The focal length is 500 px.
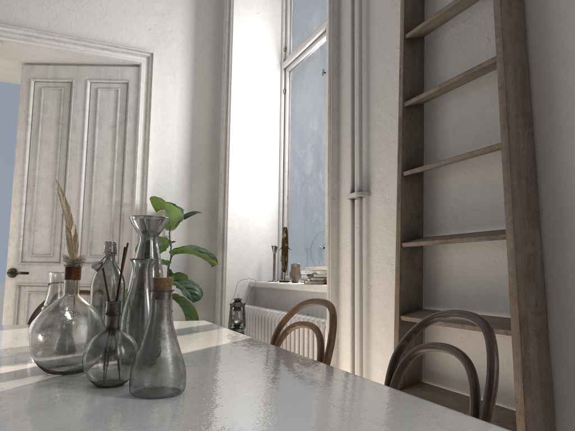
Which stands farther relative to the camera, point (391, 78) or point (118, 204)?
point (118, 204)

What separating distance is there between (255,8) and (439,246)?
3.46 meters

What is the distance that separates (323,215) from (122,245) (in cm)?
176

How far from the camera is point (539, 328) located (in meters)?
1.31

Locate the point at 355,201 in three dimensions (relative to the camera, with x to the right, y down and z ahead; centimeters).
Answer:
(31, -8, 228)

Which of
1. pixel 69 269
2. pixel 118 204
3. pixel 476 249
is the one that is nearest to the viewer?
pixel 69 269

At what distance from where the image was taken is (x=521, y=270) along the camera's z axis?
1.31 metres

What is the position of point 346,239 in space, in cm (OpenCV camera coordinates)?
(28, 9, 234)

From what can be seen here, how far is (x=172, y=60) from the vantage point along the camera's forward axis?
4479mm

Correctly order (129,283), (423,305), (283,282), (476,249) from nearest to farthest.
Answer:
(129,283) < (476,249) < (423,305) < (283,282)

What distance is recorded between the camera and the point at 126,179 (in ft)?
14.0

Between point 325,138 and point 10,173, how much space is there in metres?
42.7

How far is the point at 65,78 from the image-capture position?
4353mm

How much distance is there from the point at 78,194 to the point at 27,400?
3.68 m

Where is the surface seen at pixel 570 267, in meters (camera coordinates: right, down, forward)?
(0.73, 0.12, 1.28)

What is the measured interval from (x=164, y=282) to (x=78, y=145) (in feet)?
12.4

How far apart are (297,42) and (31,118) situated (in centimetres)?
240

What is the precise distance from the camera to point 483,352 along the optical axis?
1.53 m

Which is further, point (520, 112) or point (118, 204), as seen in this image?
point (118, 204)

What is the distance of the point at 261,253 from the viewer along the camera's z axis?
4254mm

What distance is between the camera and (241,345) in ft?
5.05

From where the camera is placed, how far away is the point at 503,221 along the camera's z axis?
149cm

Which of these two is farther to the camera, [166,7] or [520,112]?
[166,7]
